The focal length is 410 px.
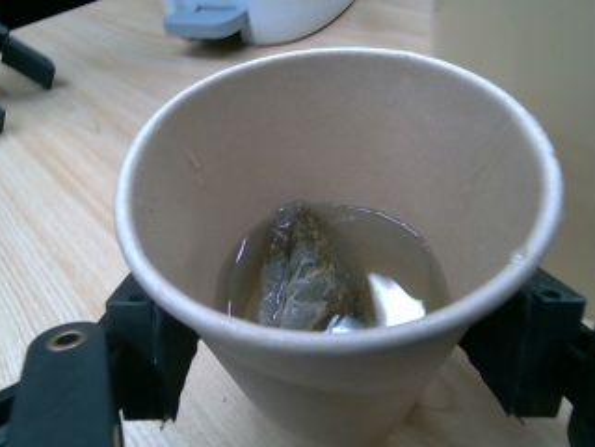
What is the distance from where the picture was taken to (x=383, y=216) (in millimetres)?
122

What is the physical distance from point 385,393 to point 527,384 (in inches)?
1.07

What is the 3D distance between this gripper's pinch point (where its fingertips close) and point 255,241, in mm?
20

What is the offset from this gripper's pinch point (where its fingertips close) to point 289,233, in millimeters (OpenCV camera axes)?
(-8, -3, 6)

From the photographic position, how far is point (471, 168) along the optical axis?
8.6cm

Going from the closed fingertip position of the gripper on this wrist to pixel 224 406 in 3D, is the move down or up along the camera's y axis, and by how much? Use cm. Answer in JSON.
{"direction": "down", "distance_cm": 5.4}

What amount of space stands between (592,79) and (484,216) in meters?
0.050

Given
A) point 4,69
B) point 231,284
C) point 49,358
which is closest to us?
point 49,358

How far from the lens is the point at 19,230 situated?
20.6 cm

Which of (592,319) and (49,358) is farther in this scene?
(592,319)

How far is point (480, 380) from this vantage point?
0.426ft

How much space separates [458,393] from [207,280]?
8.8 cm

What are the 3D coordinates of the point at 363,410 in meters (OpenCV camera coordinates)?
(0.012, 0.033, 0.071)

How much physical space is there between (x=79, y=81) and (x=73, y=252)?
0.704 ft

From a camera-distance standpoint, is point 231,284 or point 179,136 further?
point 231,284

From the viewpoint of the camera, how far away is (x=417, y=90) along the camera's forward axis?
8.9 cm

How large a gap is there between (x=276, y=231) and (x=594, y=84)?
8.9 cm

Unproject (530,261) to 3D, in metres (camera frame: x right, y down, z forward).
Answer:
(0.032, 0.005, 0.056)

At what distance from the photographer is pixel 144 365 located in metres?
0.070

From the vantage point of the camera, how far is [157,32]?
1.308 ft

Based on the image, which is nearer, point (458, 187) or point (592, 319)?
point (458, 187)

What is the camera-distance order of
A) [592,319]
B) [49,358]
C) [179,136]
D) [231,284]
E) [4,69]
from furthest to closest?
[4,69] > [592,319] > [231,284] > [179,136] > [49,358]

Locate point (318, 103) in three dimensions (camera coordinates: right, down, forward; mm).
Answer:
(5, -29, 98)

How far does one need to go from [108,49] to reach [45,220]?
0.801 feet

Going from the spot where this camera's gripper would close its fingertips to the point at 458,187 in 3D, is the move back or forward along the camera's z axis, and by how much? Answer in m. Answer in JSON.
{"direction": "back", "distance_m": 0.022}

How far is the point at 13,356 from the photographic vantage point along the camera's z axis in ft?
0.498

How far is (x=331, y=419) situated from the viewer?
75 millimetres
